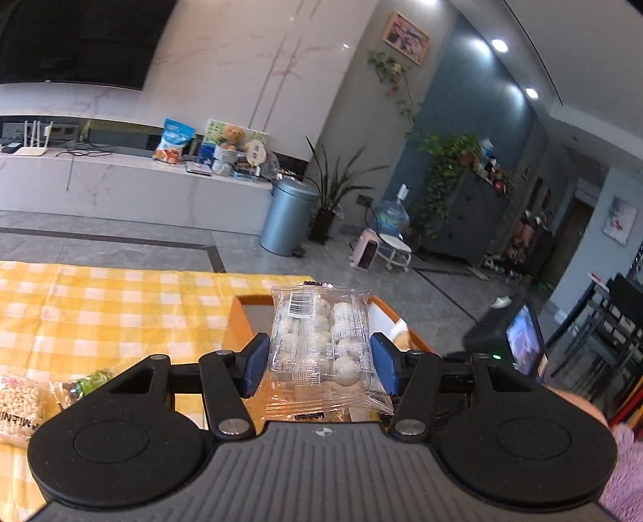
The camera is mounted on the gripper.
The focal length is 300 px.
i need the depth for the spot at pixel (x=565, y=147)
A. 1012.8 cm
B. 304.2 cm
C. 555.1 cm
B
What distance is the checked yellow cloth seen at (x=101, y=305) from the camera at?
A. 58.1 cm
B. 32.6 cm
B
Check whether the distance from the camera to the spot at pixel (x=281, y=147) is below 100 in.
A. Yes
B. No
A
